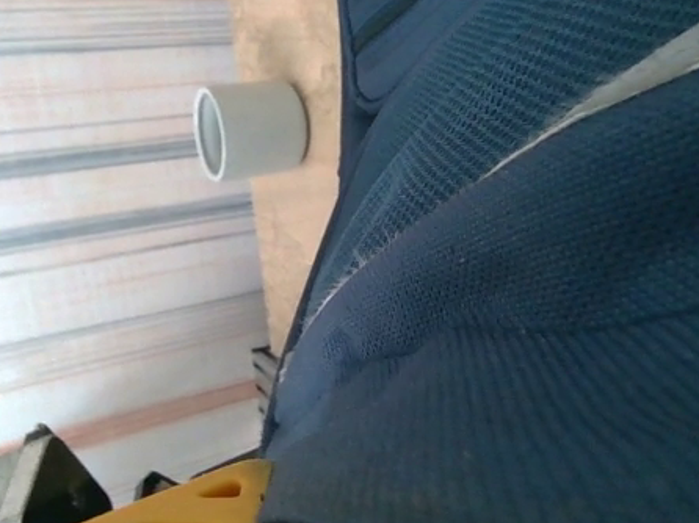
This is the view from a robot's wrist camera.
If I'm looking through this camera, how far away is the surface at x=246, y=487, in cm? 7.9 cm.
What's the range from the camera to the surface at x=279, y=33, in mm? 504 mm.
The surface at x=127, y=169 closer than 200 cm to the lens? Yep.
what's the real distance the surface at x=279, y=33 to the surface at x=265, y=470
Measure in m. 0.476 m.
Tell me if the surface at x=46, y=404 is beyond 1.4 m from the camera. Nope.
